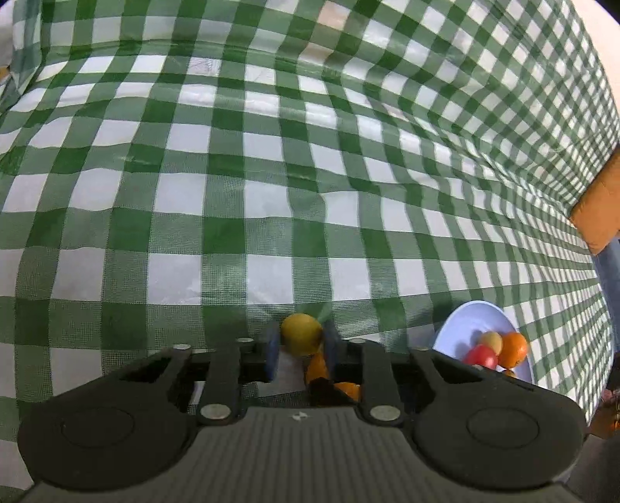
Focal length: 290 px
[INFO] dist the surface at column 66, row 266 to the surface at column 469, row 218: 38.9 cm
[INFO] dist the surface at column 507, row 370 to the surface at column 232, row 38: 44.7 cm
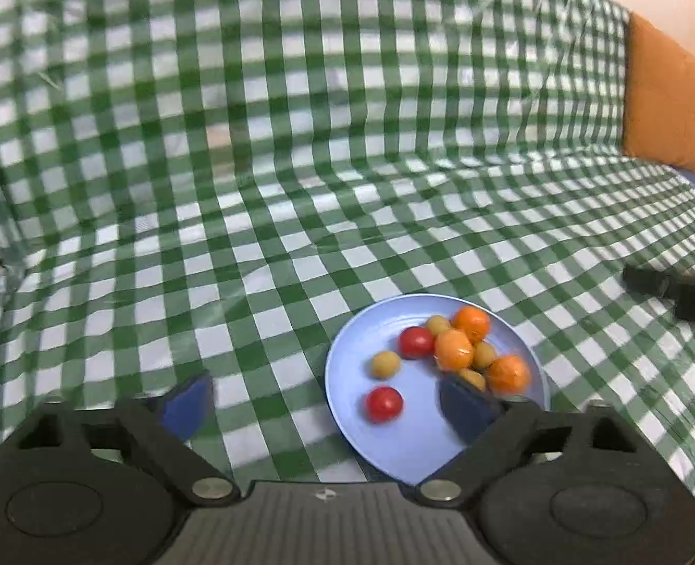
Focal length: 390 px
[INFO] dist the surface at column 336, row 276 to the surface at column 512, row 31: 59.6 cm
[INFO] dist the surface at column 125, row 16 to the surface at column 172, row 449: 53.6 cm
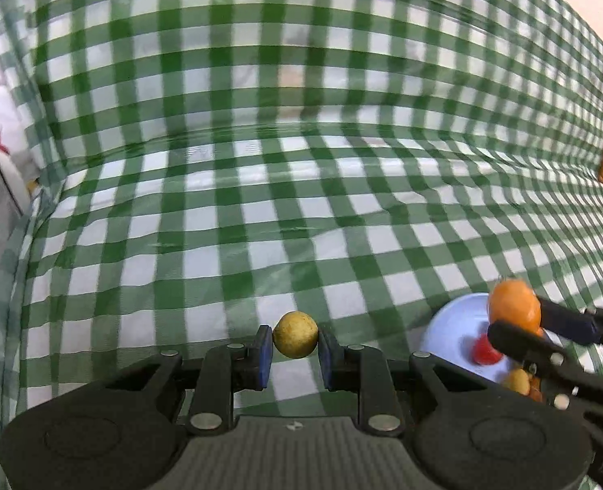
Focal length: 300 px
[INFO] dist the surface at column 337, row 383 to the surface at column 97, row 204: 33.4 cm
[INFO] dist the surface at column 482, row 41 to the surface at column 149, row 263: 57.5 cm
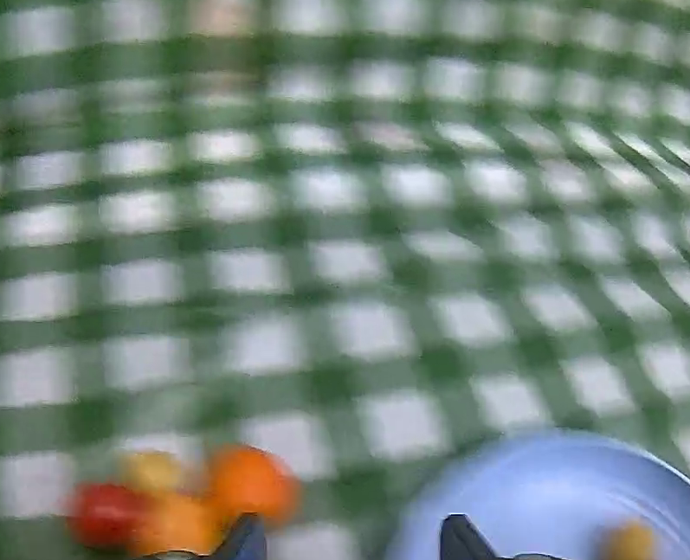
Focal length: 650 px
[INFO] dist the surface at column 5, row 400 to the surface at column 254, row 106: 27.1 cm
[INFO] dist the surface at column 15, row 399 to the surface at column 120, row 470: 6.8 cm
